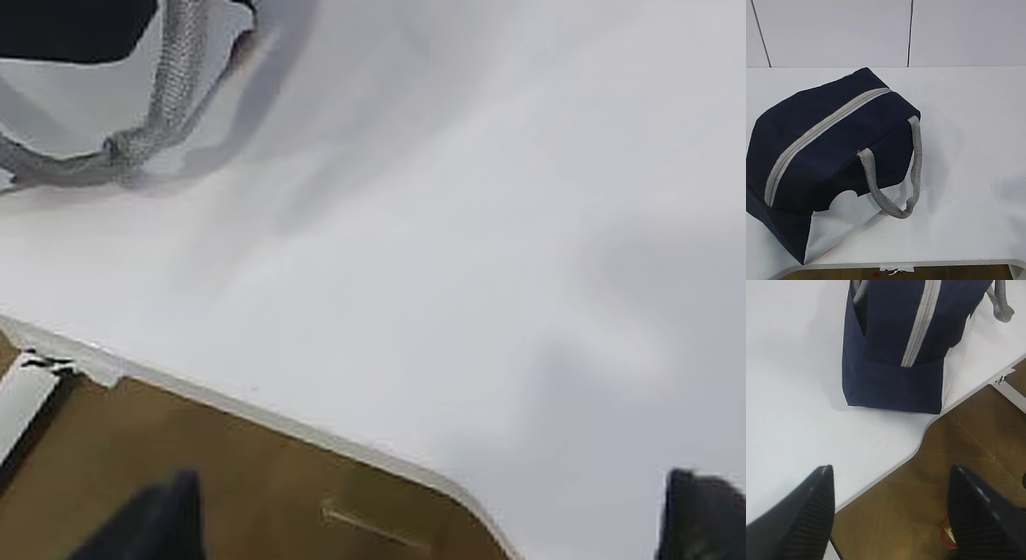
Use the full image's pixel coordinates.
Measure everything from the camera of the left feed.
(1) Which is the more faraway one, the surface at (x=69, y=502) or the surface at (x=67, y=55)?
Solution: the surface at (x=69, y=502)
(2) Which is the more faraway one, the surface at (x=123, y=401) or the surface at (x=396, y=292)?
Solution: the surface at (x=123, y=401)
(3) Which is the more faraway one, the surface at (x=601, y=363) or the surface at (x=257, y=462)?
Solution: the surface at (x=257, y=462)
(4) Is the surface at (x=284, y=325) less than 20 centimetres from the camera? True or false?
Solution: false
